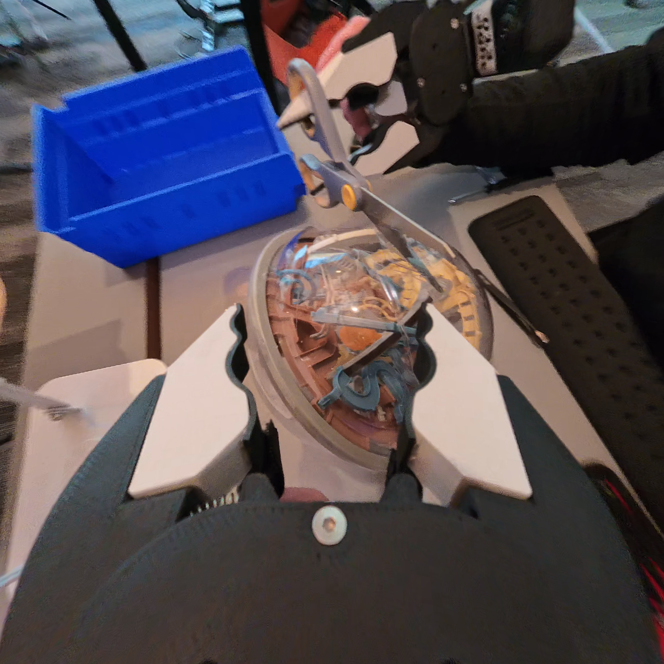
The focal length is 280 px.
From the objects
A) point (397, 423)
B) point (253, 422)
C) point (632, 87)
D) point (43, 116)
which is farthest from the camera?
point (43, 116)

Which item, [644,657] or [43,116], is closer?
[644,657]

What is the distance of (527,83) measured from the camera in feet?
1.04

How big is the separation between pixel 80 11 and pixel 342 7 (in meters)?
1.94

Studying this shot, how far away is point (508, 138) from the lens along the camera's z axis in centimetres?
33.9

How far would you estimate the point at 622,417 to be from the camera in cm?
28.8

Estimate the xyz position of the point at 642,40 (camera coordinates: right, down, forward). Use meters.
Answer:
(1.773, -1.664, 1.593)

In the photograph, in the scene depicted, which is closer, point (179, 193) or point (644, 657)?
point (644, 657)

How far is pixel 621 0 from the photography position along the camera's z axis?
5.635ft

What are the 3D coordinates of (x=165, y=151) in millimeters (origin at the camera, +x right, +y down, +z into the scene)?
(-268, -290, 449)

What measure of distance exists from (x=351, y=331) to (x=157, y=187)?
1.510ft

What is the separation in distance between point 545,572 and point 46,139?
0.57 m

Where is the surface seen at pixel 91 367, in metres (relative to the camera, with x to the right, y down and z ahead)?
(-0.304, 0.045, 0.352)

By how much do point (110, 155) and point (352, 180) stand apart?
0.46 meters

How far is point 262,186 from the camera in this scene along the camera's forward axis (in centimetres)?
34.5

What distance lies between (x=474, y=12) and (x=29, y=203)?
214.2cm

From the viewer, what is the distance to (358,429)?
15.0cm

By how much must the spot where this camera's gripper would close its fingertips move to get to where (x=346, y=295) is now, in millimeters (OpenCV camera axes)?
(8, -6, 9)

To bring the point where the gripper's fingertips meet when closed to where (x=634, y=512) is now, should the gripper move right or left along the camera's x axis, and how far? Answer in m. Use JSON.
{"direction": "right", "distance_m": 0.293}

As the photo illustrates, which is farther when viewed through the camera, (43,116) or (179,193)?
(43,116)

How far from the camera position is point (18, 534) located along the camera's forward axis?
291 mm

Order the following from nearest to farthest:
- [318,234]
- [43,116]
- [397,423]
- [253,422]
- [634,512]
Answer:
[253,422], [397,423], [318,234], [634,512], [43,116]

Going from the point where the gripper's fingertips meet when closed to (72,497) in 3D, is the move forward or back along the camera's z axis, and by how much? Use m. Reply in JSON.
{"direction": "back", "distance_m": 0.095}

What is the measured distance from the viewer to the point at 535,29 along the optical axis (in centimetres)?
16.0

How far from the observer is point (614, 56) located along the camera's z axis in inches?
12.37

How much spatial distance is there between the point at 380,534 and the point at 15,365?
5.791 ft

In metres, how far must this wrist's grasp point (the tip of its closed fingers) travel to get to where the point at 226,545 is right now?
0.12
